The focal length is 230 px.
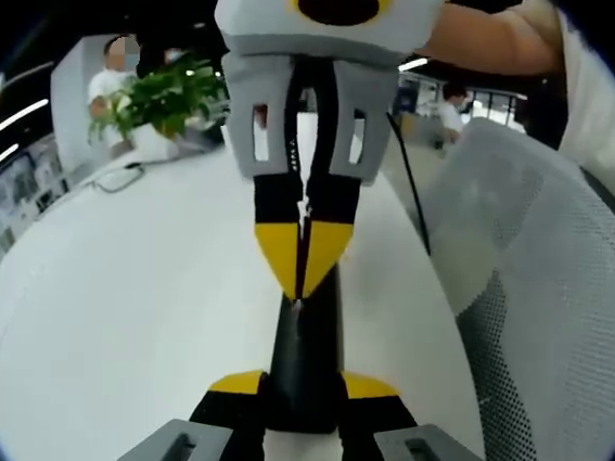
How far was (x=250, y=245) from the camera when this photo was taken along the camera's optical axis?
234mm

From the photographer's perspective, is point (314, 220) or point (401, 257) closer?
point (314, 220)

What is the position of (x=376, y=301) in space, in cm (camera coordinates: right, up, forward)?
(5.6, -5.5, 17.3)

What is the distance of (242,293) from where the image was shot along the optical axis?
0.182m

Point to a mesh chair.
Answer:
(553, 304)

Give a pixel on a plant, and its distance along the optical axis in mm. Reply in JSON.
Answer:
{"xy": [163, 97], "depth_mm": 417}

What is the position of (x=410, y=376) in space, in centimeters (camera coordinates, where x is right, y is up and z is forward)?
(6.9, -9.3, 11.7)

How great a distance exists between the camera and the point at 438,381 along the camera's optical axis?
0.111 meters

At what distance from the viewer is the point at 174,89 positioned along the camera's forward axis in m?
0.412

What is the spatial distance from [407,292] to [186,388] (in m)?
0.188

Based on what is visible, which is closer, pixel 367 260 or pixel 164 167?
pixel 367 260

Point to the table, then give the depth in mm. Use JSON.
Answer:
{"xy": [141, 304], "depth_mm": 165}

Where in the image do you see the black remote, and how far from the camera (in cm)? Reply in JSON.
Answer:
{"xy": [305, 353], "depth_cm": 12.4}

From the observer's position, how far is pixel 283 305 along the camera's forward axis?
0.159m

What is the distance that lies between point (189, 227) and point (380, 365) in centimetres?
26.0

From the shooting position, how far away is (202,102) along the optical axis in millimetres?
511

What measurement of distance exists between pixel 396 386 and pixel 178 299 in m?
0.185

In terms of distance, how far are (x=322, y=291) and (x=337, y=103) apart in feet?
0.414

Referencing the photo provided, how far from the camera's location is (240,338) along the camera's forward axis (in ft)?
0.478

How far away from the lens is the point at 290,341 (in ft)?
0.433

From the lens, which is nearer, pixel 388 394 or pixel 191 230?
pixel 388 394
